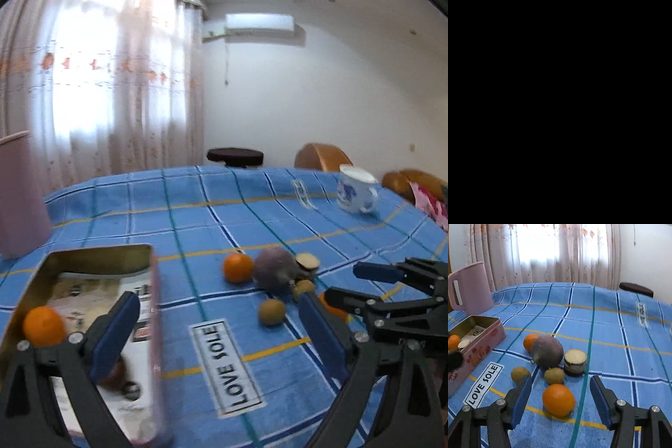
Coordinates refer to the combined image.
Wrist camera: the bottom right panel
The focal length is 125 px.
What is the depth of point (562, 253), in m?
1.117
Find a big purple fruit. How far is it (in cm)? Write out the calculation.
Pixel: (547, 352)
Edge pixels: (531, 345), (562, 359)
Size in the image = √((562 - 531)² + (359 - 345)²) = 34 px
Physical size ≈ 4.9 cm
Distance from the camera = focal length × physical size / size in the image = 125 × 4.9 / 34 = 18.0 cm
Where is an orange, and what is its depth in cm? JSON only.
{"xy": [452, 342], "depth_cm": 21.9}
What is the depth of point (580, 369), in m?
0.171
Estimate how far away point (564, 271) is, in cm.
124.4
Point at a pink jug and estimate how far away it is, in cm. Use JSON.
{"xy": [469, 289], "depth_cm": 34.9}
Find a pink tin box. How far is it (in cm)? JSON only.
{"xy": [477, 347], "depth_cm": 19.8}
